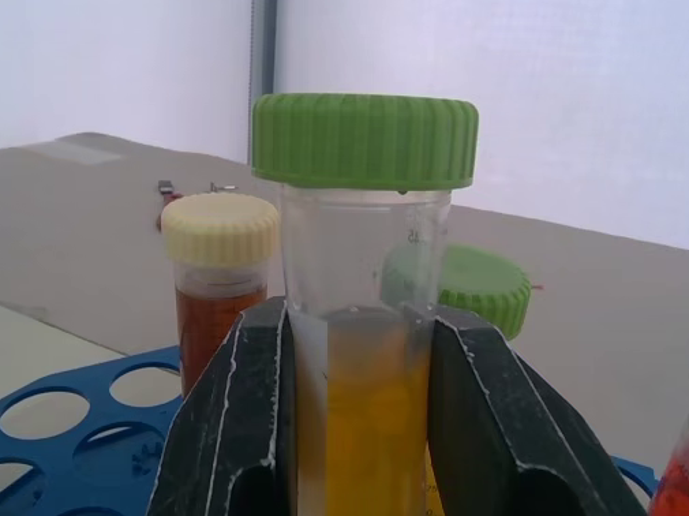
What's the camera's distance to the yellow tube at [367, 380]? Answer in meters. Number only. 0.078
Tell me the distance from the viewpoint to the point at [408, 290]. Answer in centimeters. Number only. 7.7
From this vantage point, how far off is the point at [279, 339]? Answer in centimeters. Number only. 7.5
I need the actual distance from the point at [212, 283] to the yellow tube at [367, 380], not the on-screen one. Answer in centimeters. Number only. 8.4
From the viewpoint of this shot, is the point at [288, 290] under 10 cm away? Yes
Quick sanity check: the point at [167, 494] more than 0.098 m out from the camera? No
